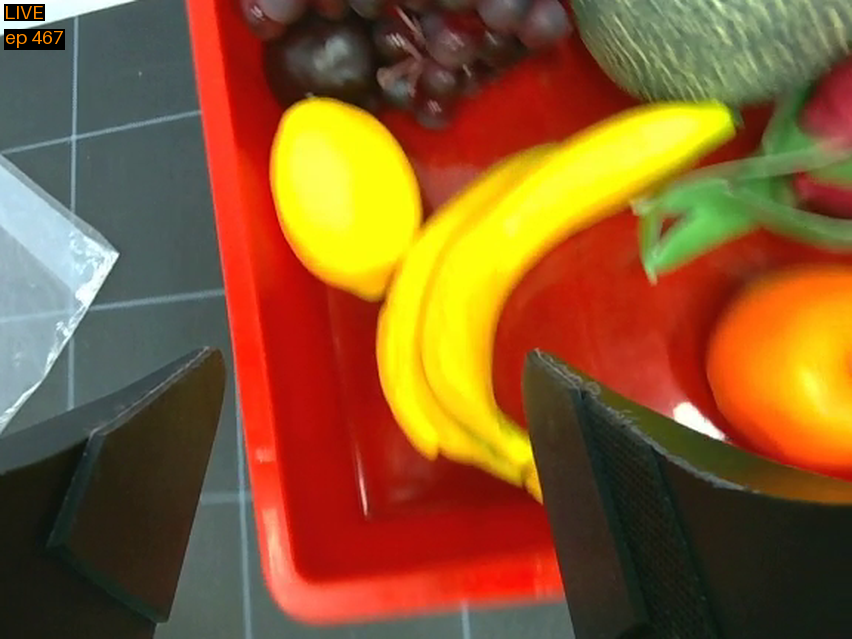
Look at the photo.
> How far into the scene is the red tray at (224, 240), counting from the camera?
23.2 cm
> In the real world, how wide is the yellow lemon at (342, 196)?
7.0 cm
